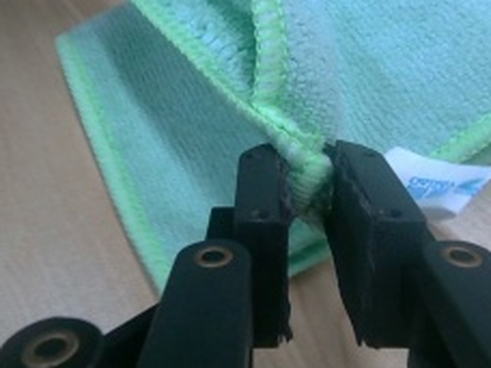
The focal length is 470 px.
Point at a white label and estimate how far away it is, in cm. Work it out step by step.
Pixel: (440, 186)
Edge pixels: (429, 218), (441, 163)
Span in the image = sqrt((441 - 429)^2 + (218 - 163)^2) = 56 px
Physical span: about 1.2 cm
Distance from the camera = focal length * physical span / span in the image = 470 * 1.2 / 56 = 10.1 cm
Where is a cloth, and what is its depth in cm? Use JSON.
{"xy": [369, 16], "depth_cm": 13.5}
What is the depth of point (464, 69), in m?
0.123
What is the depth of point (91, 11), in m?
0.199
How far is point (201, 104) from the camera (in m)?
0.150
